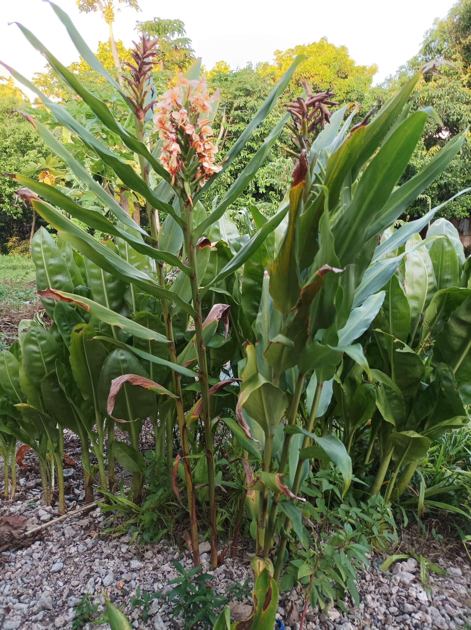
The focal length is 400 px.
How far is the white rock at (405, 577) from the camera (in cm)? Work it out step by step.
Opposite edges: (397, 576), (414, 577)
True span ≈ 5.0 cm
Span in pixels = √((414 - 397)² + (577 - 576)²) = 17 px
Depth = focal length · true span / span in pixels = 400 · 5.0 / 17 = 117.6 cm
